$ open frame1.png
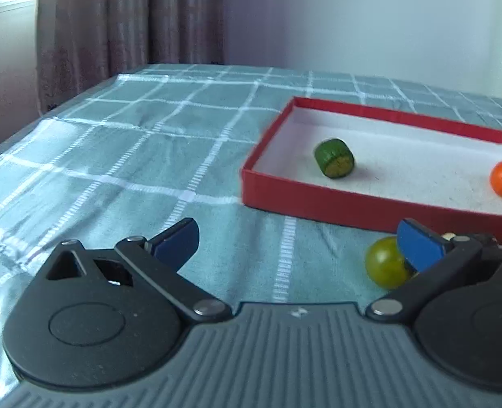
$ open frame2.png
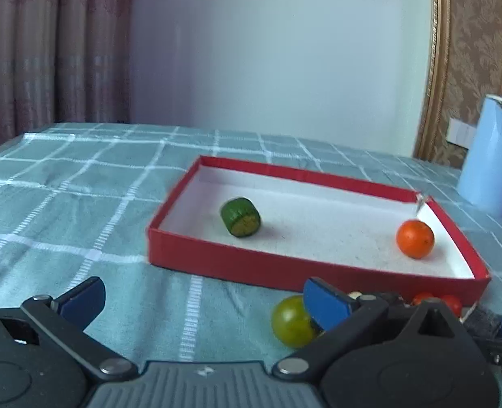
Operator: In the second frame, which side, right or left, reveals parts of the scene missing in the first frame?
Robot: right
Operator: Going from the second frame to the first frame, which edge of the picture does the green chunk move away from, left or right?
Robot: left
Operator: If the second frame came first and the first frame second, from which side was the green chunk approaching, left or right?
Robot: left
